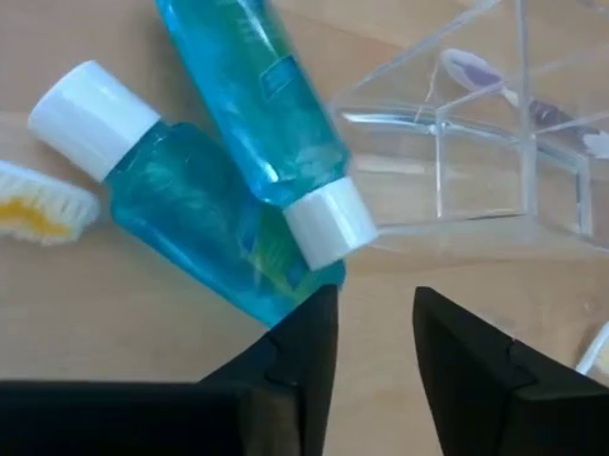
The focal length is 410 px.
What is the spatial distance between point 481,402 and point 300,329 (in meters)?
0.034

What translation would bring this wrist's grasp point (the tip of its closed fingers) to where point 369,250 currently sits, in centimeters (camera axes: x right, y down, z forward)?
(0.7, -1.1, 5.4)

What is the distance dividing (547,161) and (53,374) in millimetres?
248

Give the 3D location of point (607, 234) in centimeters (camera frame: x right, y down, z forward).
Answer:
(20.2, 0.5, 25.7)

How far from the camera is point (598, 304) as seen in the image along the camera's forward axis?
0.247 m

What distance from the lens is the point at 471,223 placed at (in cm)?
19.1

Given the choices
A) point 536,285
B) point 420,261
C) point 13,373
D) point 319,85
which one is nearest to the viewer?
point 13,373

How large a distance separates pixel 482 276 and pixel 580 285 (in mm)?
94

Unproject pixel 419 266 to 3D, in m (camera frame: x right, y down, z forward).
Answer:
(0.050, 0.017, 0.174)

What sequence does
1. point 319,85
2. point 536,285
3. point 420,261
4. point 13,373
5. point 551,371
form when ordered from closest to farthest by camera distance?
1. point 551,371
2. point 13,373
3. point 319,85
4. point 420,261
5. point 536,285

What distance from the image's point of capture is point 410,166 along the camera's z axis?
0.572 ft

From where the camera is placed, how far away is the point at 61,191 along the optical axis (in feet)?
0.323

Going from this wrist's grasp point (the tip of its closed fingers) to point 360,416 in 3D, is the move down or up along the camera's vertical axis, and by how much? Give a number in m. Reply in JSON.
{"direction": "down", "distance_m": 0.052}

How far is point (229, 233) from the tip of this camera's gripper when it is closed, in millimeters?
43

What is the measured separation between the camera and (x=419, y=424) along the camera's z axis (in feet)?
0.556

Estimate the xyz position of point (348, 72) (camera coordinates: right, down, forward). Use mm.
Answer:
(18, -61, 161)

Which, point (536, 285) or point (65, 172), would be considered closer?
point (65, 172)

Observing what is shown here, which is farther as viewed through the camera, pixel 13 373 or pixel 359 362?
pixel 359 362

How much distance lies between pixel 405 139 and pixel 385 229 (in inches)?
1.60

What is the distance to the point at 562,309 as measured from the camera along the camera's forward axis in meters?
0.227

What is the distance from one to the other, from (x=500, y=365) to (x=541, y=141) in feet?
0.673

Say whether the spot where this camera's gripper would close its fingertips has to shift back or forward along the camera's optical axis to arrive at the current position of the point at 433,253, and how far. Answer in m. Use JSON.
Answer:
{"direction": "forward", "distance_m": 0.070}

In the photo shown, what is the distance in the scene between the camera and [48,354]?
110 mm

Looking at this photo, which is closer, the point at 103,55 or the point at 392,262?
the point at 103,55

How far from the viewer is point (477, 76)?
199 millimetres

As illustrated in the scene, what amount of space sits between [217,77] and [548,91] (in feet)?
0.686

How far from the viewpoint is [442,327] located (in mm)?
79
